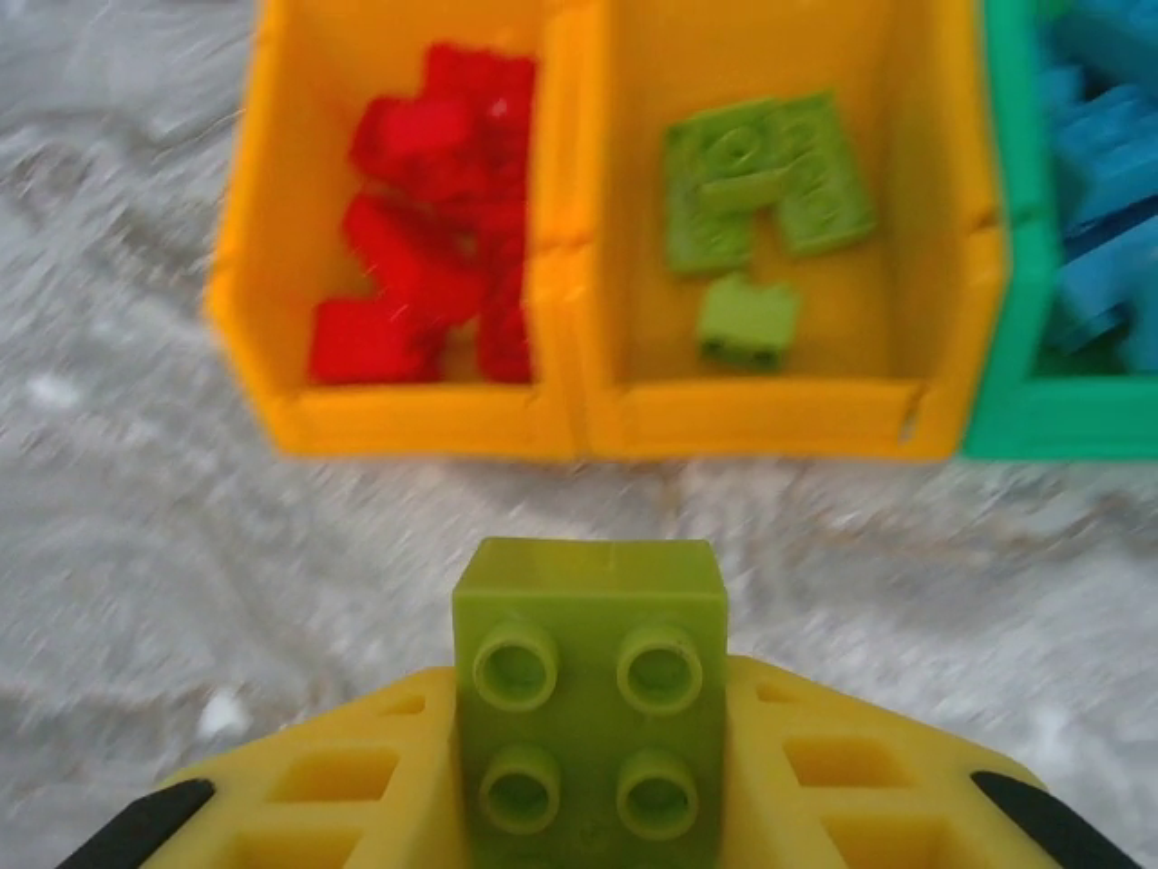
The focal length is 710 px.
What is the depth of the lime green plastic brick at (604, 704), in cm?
8.0
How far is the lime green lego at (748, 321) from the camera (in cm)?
24.4
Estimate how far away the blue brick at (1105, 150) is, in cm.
22.5
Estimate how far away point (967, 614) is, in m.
0.240
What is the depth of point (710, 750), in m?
0.077
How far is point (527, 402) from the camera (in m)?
0.239
